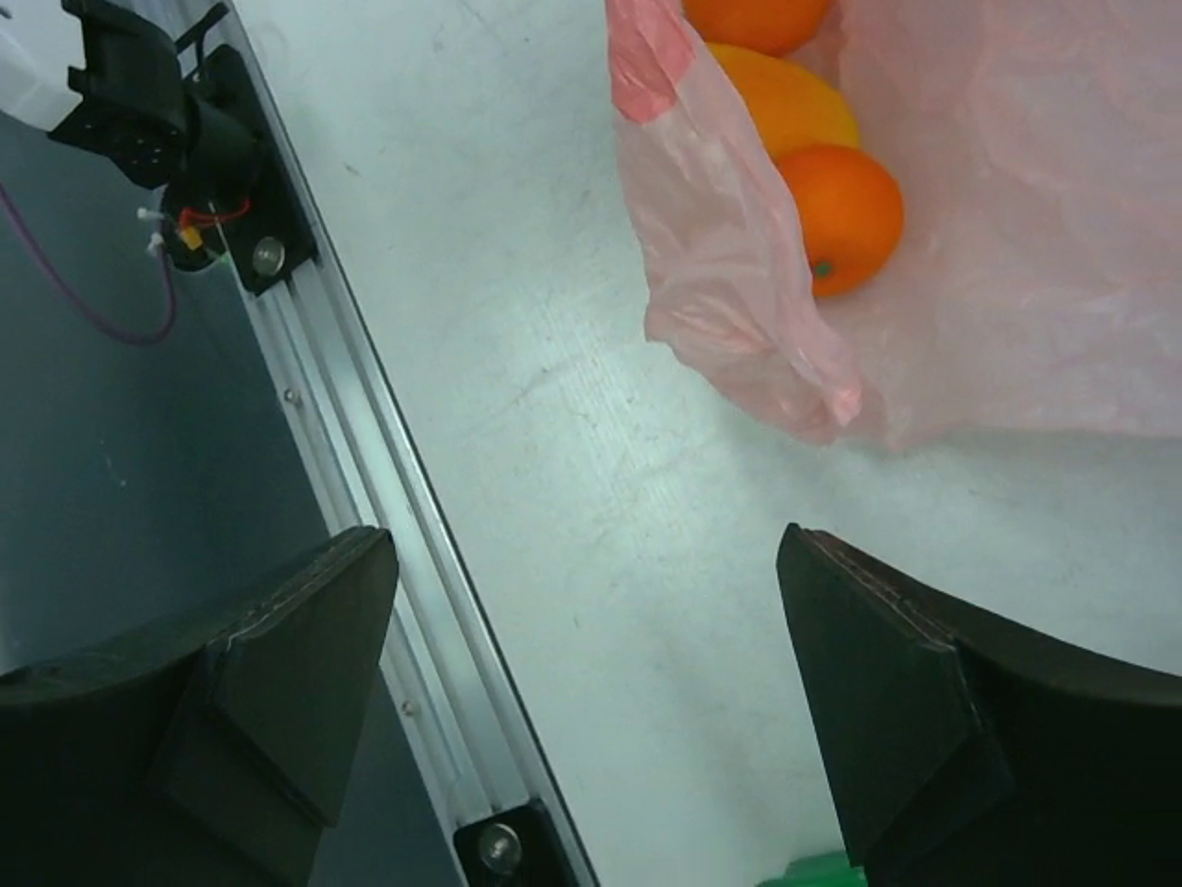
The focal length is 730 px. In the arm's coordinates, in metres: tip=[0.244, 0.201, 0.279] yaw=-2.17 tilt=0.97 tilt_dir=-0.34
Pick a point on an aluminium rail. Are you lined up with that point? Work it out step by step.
Aluminium rail: at (353, 483)
Spot straight below the gripper: (760, 512)
Error right in the picture ≈ -0.284 m
Error up in the picture ≈ 0.017 m
Picture right, in the arm's axes = (cos(yaw), sin(yaw)) = (cos(-2.17), sin(-2.17)) = (-0.564, -0.826)
Picture up, in the arm's axes = (-sin(yaw), cos(yaw)) = (0.826, -0.564)
Move = error right × picture right + error up × picture up = -0.284 × (-0.564, -0.826) + 0.017 × (0.826, -0.564) = (0.174, 0.225) m
New position = tip + move = (0.244, 0.201) + (0.174, 0.225) = (0.418, 0.426) m
Distance to move = √(0.174² + 0.225²) = 0.284 m
Lined up (within 0.02 m)? 0.284 ≥ 0.02, so no
